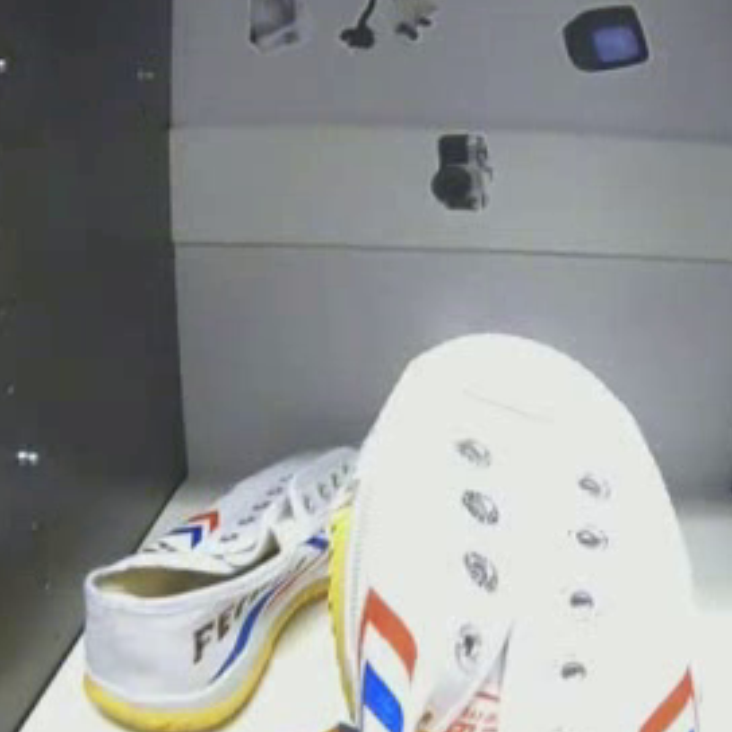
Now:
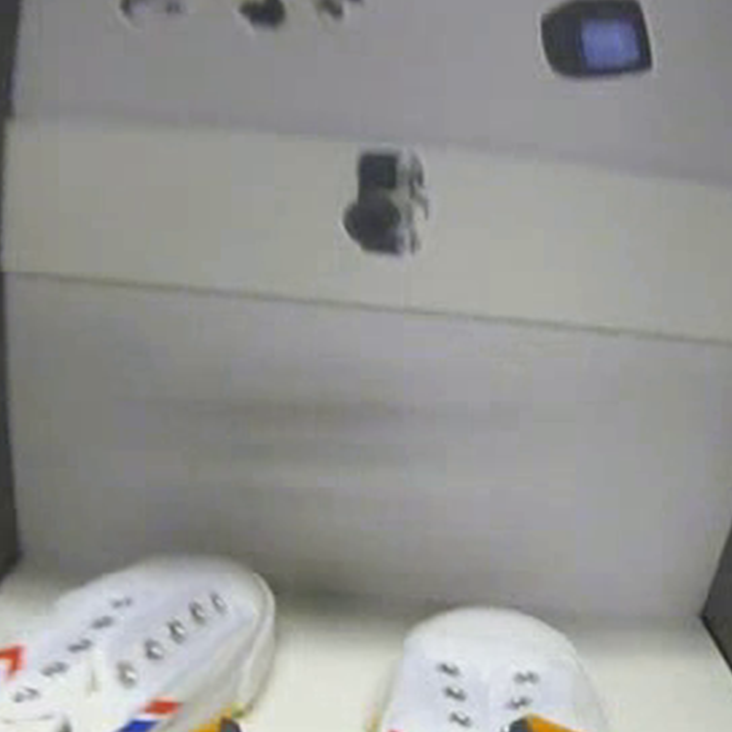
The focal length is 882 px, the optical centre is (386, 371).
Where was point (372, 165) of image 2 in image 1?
[449, 145]
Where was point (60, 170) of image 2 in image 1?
[212, 164]
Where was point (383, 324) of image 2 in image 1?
[467, 262]
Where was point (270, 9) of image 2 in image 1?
[362, 34]
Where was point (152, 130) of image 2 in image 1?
[281, 129]
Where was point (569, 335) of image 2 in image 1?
[606, 263]
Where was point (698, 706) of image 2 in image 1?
out of view
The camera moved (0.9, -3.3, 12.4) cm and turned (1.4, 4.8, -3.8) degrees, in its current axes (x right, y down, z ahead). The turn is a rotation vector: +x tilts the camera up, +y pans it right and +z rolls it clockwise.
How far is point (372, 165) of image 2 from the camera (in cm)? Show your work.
Match in image 1: (449, 145)
Lens distortion: too large to triangulate
Depth ≈ 34.7 cm
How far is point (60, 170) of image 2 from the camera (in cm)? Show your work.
Match in image 1: (212, 164)
Lens distortion: too large to triangulate
Depth ≈ 34.6 cm
